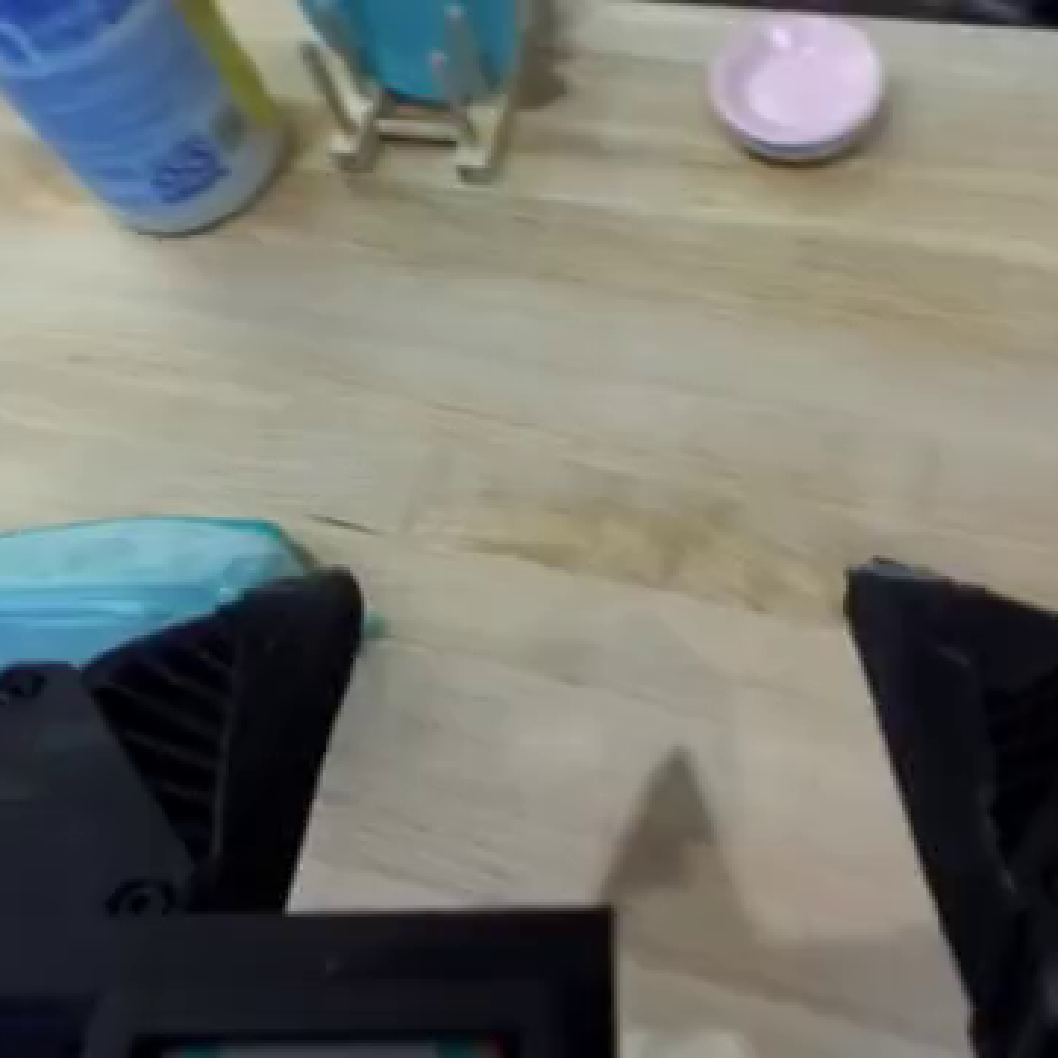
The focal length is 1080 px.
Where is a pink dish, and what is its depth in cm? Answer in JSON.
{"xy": [797, 74], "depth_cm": 51.1}
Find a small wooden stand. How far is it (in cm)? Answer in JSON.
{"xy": [371, 116], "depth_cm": 54.5}
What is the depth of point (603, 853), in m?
0.408
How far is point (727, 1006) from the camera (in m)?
0.381
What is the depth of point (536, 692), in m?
0.435
